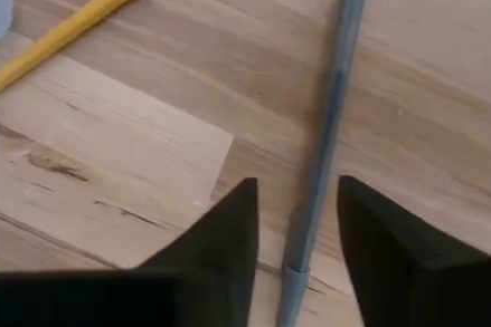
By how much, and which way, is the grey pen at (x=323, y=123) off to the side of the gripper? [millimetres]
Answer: right by 11 millimetres
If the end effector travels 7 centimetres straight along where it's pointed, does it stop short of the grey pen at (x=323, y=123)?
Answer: no
